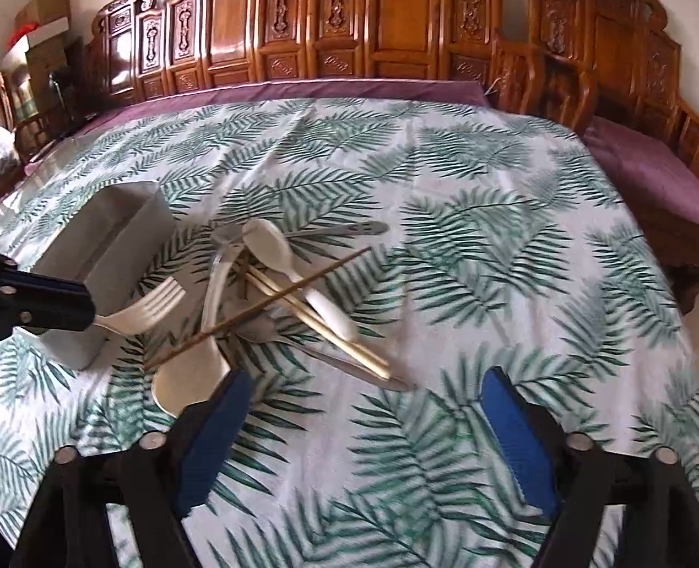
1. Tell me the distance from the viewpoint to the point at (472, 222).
about 320 mm
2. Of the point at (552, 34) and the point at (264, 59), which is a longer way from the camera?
the point at (264, 59)
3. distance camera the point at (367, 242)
about 306 mm
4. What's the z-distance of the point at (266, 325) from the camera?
about 252 mm
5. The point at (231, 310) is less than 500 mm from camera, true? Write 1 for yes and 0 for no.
1
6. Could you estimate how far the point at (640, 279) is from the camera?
about 258 mm
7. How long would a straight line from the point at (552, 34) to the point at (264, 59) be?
about 1100 mm
